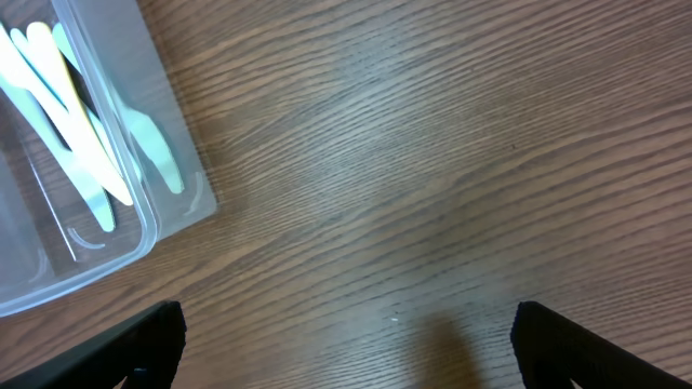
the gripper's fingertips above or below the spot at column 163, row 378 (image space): above
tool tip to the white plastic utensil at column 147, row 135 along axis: 22.1 cm
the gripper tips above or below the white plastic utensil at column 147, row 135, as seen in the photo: below
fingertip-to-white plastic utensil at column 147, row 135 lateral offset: left by 17.0 cm
